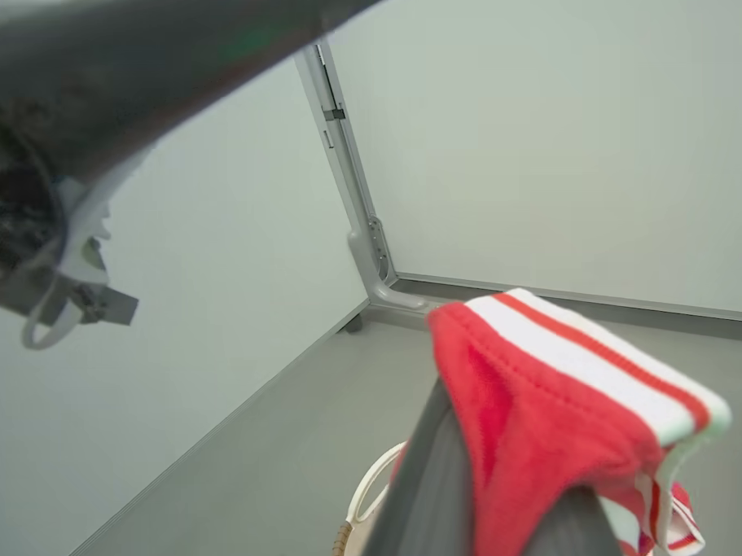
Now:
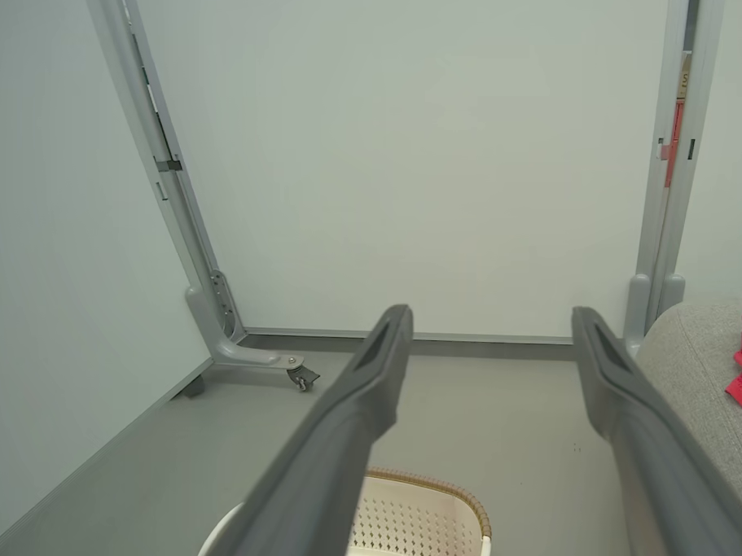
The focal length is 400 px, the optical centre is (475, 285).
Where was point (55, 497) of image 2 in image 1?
[247, 406]
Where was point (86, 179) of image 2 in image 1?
[267, 129]
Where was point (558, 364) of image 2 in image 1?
[725, 341]
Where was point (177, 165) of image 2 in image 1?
[340, 114]
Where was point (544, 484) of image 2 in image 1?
[702, 478]
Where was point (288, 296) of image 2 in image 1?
[435, 245]
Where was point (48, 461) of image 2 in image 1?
[242, 376]
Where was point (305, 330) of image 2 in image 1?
[449, 278]
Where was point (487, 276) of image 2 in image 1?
[648, 234]
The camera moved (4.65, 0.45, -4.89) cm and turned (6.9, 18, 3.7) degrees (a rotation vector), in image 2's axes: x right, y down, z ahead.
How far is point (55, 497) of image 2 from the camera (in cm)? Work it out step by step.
Match in image 1: (247, 406)
Lens distortion: too large to triangulate
Depth ≈ 57.8 cm
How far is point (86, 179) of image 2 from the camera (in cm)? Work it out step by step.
Match in image 1: (267, 129)
Lens distortion: too large to triangulate
Depth ≈ 62.0 cm
